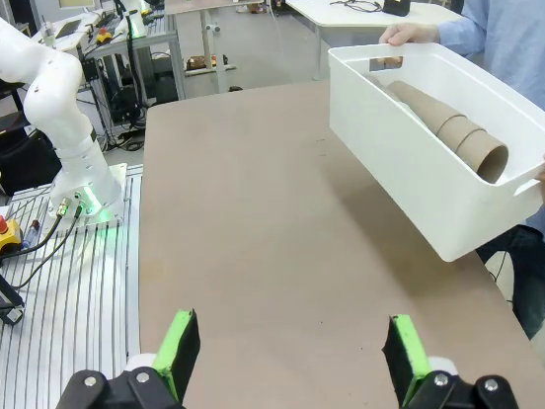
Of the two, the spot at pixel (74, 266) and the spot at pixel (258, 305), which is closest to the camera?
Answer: spot at pixel (258, 305)
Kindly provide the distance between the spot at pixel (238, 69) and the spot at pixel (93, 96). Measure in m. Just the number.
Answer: 1.530
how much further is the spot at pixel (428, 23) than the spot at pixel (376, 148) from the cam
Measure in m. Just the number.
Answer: 1.205
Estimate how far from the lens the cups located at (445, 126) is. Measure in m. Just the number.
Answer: 0.463
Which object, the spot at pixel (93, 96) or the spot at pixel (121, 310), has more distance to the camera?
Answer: spot at pixel (93, 96)
